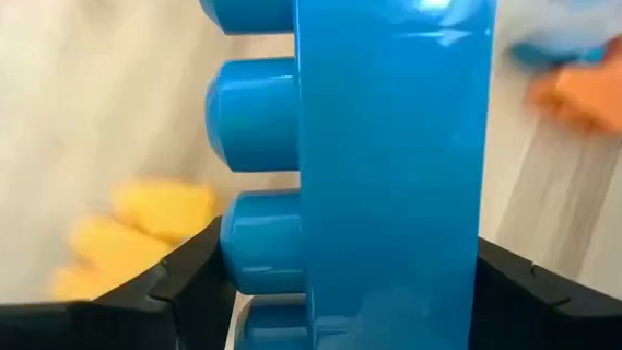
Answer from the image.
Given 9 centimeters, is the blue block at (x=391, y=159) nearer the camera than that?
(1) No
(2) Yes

2

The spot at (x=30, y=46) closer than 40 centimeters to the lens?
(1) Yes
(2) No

1

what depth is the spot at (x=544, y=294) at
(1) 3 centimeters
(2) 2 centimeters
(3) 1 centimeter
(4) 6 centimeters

4

